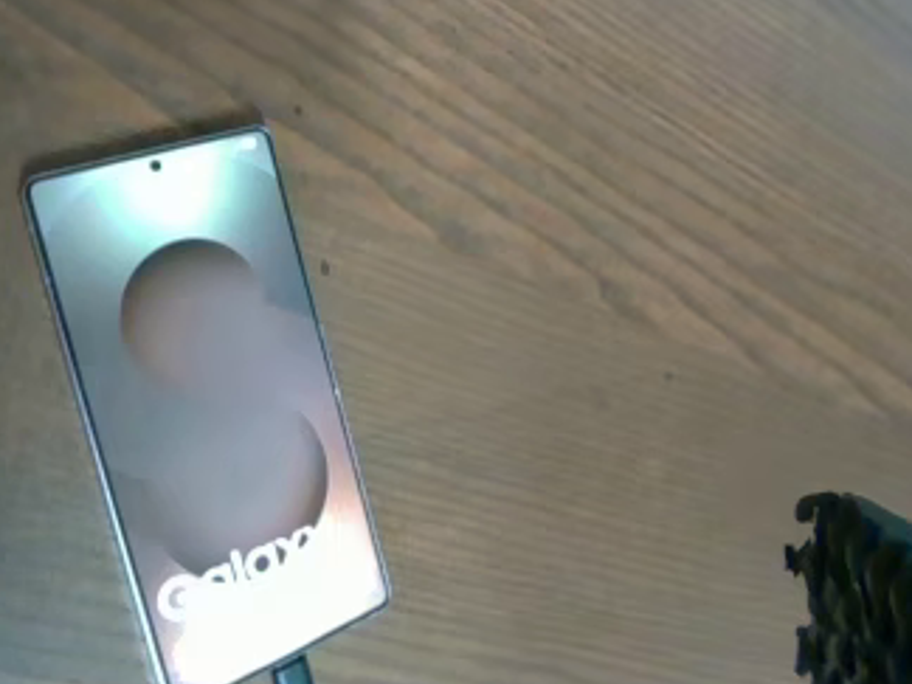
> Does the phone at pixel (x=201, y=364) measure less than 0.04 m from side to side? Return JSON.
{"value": false}
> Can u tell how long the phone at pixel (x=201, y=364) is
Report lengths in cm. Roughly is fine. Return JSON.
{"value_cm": 16}
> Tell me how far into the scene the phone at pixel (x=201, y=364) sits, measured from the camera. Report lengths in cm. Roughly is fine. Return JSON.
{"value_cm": 27}
